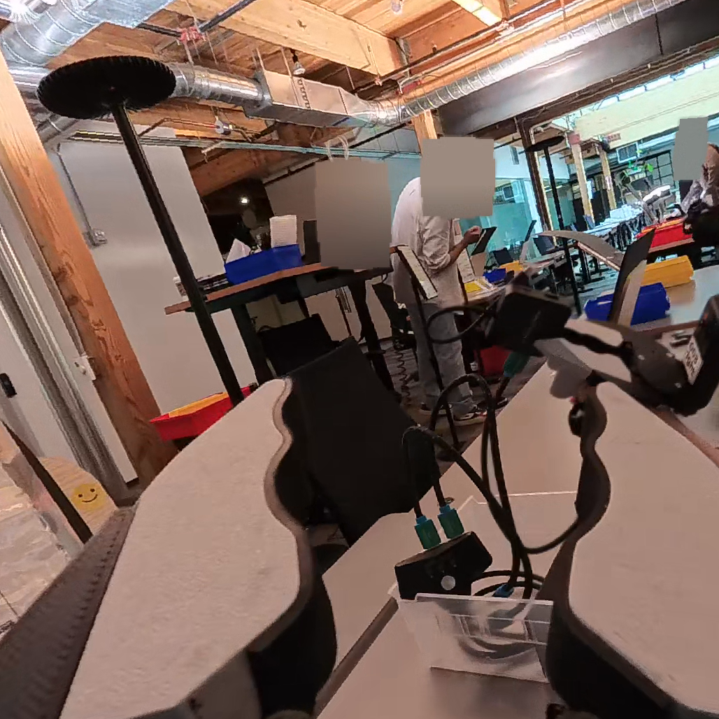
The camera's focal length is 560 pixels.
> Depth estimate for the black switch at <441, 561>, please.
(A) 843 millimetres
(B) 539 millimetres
B
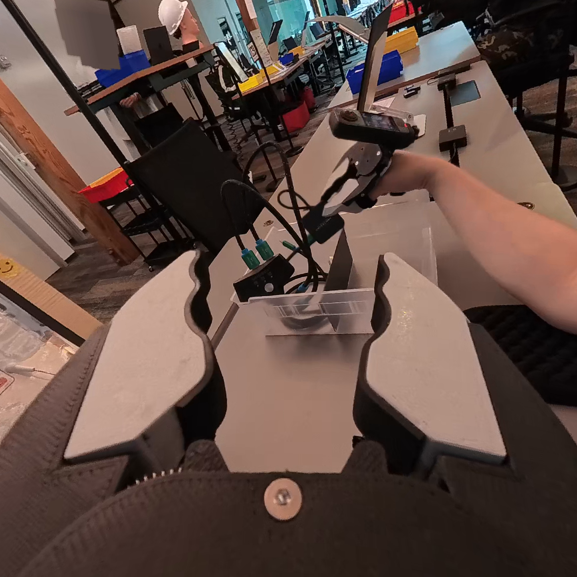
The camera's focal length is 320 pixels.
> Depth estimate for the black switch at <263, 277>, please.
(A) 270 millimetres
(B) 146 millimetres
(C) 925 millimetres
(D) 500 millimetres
D
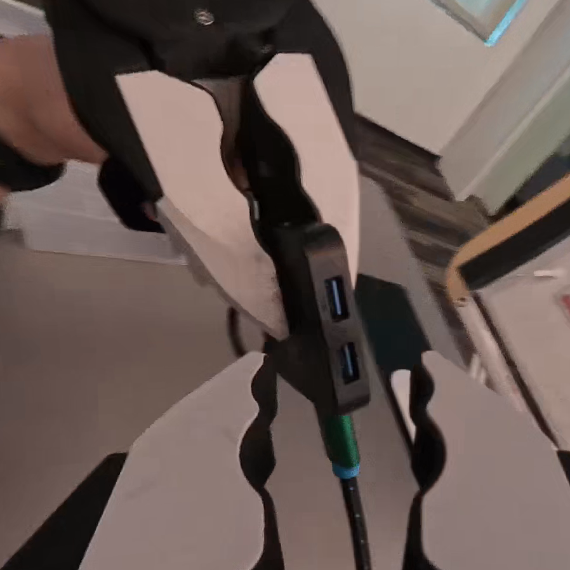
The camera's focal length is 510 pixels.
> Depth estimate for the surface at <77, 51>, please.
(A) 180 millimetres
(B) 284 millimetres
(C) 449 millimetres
A
